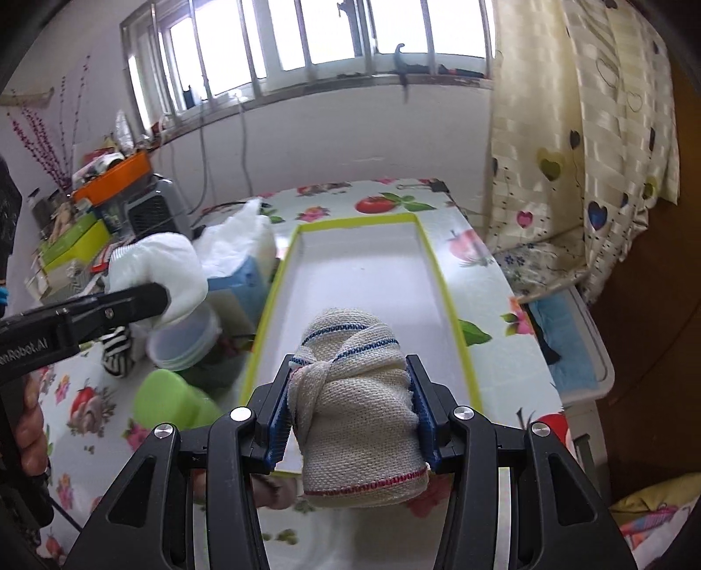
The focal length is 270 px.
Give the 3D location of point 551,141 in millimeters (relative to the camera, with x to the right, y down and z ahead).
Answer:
(408, -308, 359)

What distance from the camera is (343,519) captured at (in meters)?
0.124

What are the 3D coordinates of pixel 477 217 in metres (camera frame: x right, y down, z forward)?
(0.332, -0.199, 0.621)

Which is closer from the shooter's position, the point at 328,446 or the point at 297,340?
the point at 328,446

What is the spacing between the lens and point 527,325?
19.8 cm

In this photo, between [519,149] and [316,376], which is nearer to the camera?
[316,376]

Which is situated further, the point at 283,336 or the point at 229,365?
the point at 283,336

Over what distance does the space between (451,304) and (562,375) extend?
496mm

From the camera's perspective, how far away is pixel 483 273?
0.853 feet

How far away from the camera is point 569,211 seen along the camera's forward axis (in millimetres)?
431

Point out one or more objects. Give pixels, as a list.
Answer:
- clear tub (184, 342)

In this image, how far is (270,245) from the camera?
0.299m

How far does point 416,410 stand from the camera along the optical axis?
85mm

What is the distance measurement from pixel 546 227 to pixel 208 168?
0.889 metres

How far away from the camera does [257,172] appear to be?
0.632 meters

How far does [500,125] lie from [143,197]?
70.2cm

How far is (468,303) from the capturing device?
0.240 metres

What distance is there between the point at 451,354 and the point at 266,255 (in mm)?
207
